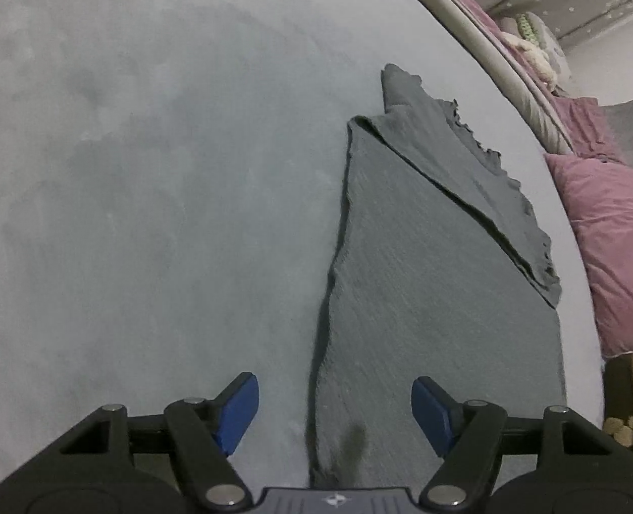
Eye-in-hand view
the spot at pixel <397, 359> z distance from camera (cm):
21
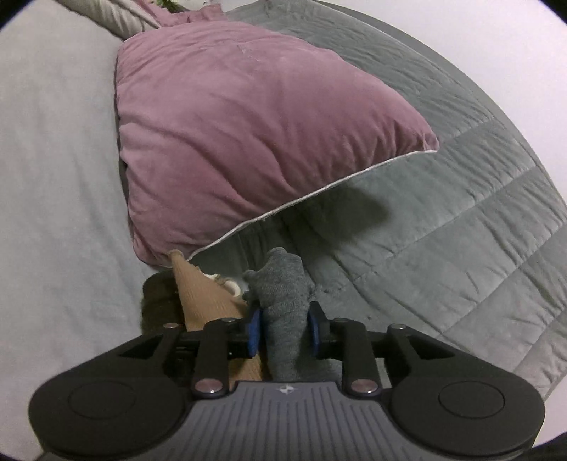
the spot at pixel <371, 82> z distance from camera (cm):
28
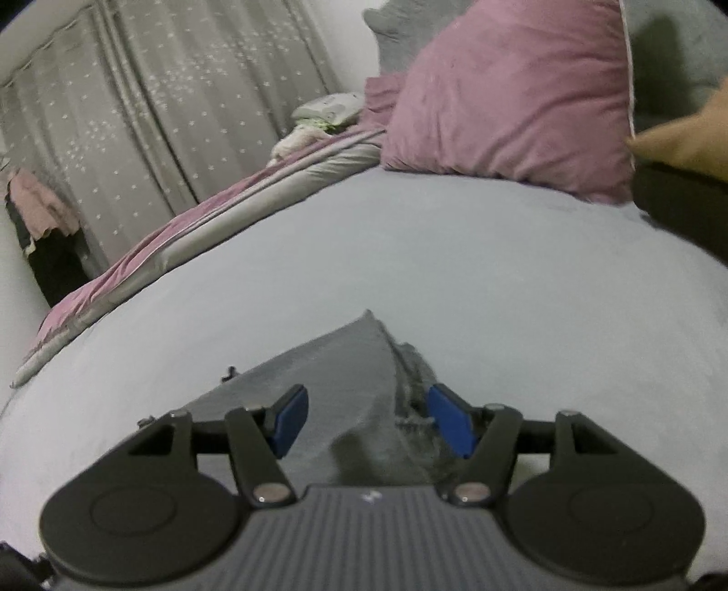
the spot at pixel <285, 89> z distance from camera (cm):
190
